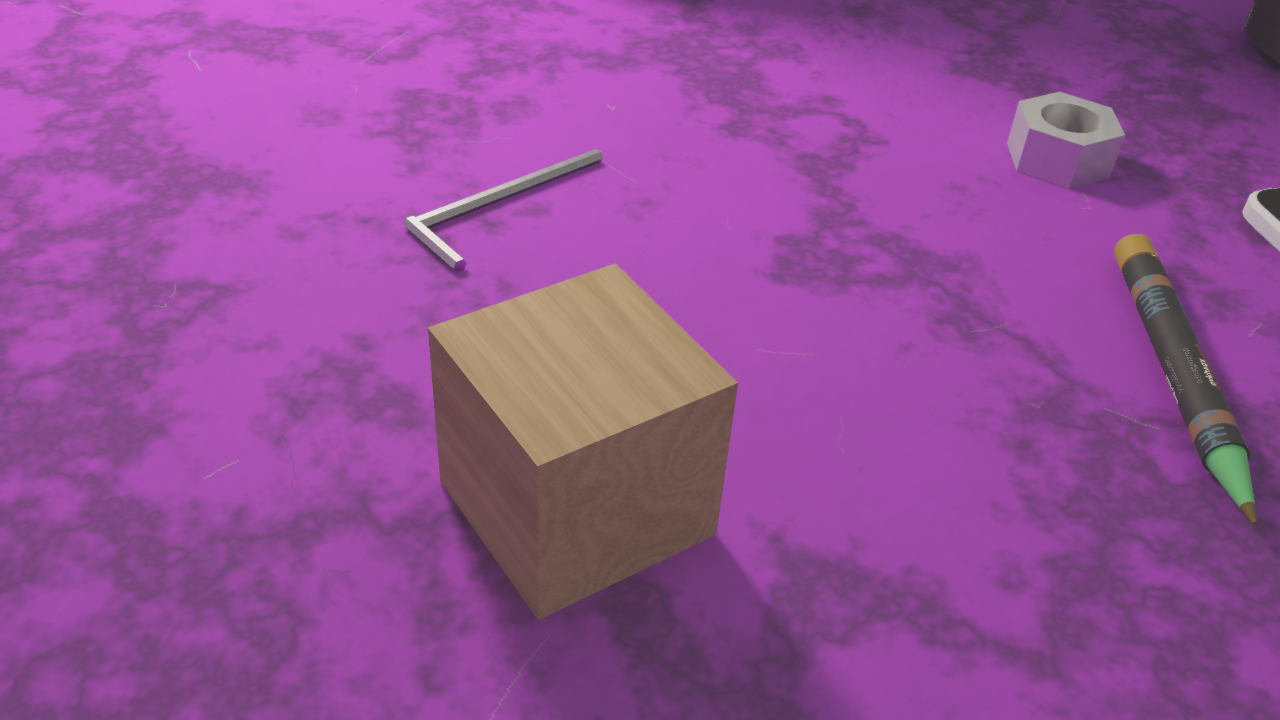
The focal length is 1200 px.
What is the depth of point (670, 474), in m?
0.255
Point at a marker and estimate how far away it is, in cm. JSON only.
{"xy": [1187, 370], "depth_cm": 31.9}
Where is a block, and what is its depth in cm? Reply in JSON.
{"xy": [580, 434], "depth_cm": 23.5}
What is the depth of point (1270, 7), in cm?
47.5
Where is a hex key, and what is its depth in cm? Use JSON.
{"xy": [487, 199], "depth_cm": 37.7}
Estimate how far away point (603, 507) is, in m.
0.248
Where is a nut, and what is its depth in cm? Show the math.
Pixel: (1062, 148)
Edge pixels: (1013, 124), (1116, 156)
Size in pixels = √((1116 - 1013)² + (156 - 124)²) = 108 px
Real size ≈ 3.5 cm
Distance from the camera = focal length × real size / size in pixels = 1200 × 3.5 / 108 = 38.9 cm
